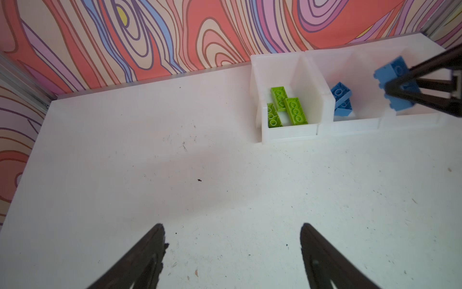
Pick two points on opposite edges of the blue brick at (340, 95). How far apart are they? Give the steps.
True size ≈ 3.8 cm
Endpoints: (333, 87), (344, 101)
Size in the image = √((344 − 333)² + (101 − 87)²) = 18 px
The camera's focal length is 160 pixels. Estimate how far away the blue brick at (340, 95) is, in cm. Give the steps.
Distance from the camera = focal length × true size / size in the image = 160 × 3.8 / 18 = 33.8 cm
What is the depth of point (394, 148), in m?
0.329
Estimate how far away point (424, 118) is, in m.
0.313
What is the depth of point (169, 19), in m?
0.373
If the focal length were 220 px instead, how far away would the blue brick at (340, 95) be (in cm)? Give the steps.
Distance from the camera = focal length × true size / size in the image = 220 × 3.8 / 18 = 46.4 cm
